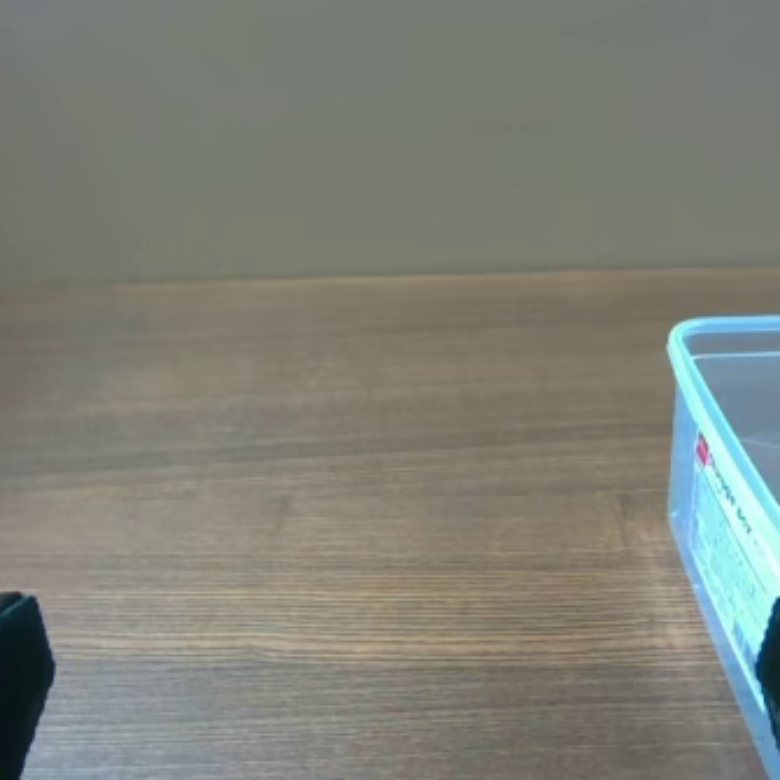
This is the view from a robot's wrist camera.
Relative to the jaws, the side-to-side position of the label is 11 cm right.
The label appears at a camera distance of 25 cm.
